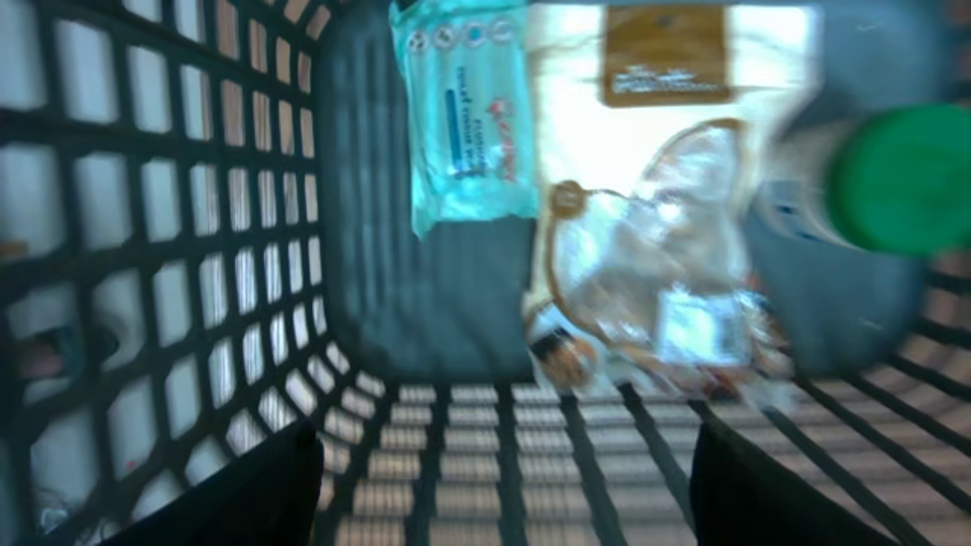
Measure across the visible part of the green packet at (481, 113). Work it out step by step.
Real size: about 6.7 cm
Opposite edges: (408, 119), (530, 110)
Apparent size = sqrt((530 - 408)^2 + (119 - 110)^2) = 122 px
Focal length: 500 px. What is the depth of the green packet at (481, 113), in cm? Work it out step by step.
Depth = focal length * real size / apparent size = 500 * 6.7 / 122 = 27.5 cm
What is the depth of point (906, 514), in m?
0.190
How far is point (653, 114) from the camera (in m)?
0.262
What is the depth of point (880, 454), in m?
0.228
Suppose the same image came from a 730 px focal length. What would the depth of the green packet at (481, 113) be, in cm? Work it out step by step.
Depth = focal length * real size / apparent size = 730 * 6.7 / 122 = 40.1 cm
